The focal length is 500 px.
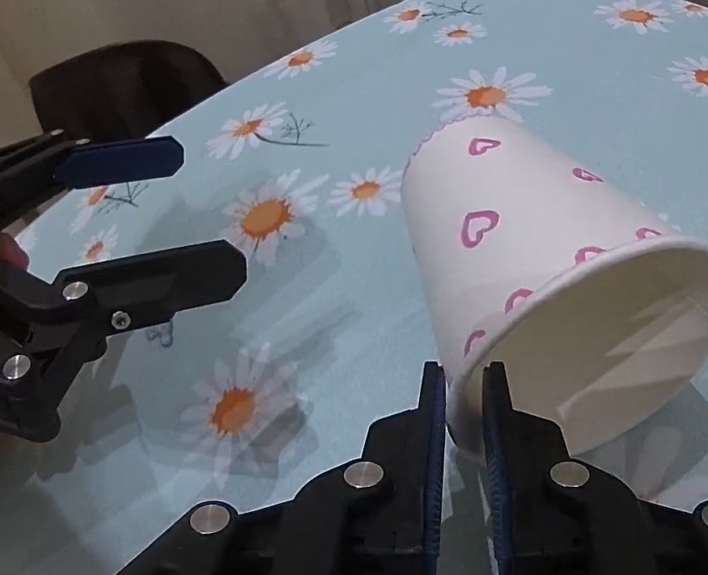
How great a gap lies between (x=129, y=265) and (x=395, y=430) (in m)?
0.079

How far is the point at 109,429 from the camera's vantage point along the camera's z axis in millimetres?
191

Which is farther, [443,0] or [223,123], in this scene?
[443,0]

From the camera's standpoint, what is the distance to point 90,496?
0.172 meters

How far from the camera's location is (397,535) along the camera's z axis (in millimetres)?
69

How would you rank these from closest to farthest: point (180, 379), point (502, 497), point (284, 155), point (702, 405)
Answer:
point (502, 497), point (702, 405), point (180, 379), point (284, 155)

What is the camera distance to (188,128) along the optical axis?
1.158ft

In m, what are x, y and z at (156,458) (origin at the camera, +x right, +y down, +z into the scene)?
(-0.078, 0.065, 0.174)

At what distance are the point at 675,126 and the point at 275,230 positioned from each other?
199 millimetres

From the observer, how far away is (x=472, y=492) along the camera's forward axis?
0.130 m

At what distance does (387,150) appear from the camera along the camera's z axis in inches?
9.73

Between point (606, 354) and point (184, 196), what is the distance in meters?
0.249

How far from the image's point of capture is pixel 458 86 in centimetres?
26.8

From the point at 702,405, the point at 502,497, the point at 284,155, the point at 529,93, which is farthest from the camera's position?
the point at 284,155

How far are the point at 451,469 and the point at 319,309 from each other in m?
0.083

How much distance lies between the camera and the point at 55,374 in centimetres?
9.5

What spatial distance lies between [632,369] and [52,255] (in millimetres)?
353

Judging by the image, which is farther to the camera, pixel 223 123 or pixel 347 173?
pixel 223 123

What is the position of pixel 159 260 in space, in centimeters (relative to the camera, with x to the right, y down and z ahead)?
(-5.2, -0.6, 12.5)

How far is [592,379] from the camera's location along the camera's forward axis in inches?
4.88

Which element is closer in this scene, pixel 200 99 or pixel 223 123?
pixel 223 123

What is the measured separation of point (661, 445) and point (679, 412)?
0.012 metres

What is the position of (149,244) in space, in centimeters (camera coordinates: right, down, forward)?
(-11.8, -2.2, 26.7)
